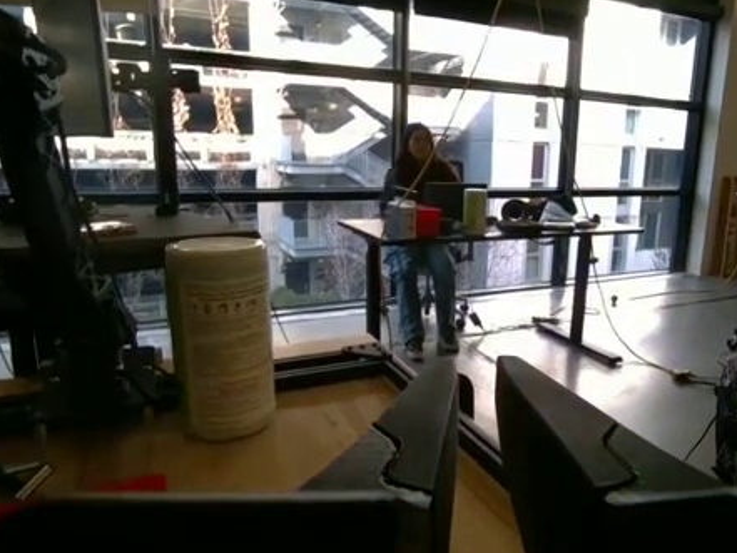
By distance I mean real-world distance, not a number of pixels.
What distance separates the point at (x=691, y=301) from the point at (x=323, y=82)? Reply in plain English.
The estimated distance from the point at (x=323, y=82) to the point at (x=691, y=301) is 3.28 m.
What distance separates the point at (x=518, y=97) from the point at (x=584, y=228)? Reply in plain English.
The estimated distance from the point at (x=584, y=228) to the point at (x=518, y=97) is 1.42 m.
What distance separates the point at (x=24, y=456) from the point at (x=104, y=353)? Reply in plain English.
The estimated distance from the point at (x=104, y=353) to the point at (x=24, y=456) is 0.13 m.
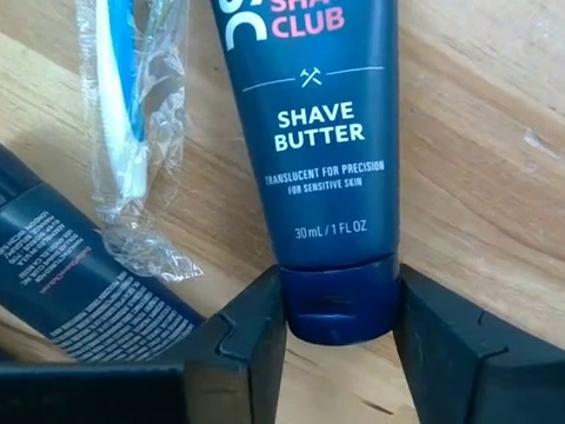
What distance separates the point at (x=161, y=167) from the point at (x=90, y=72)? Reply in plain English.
The estimated distance from the point at (x=90, y=72) to the point at (x=161, y=167) is 0.03 m.
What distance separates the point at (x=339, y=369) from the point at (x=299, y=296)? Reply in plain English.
The estimated distance from the point at (x=299, y=296) to the point at (x=339, y=369) is 0.05 m.
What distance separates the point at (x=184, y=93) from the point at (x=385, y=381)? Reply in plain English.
The estimated distance from the point at (x=385, y=381) to the point at (x=184, y=93) is 0.10 m.
